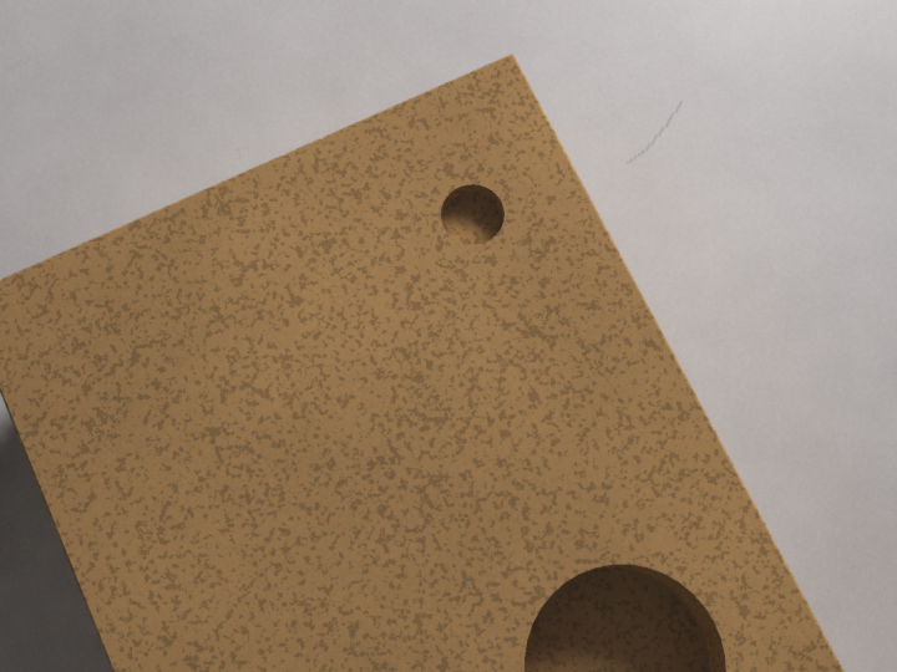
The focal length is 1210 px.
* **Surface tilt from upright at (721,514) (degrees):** 90
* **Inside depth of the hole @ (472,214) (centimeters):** 0.5
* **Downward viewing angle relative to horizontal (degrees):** 77
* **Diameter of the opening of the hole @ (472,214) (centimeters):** 1.3
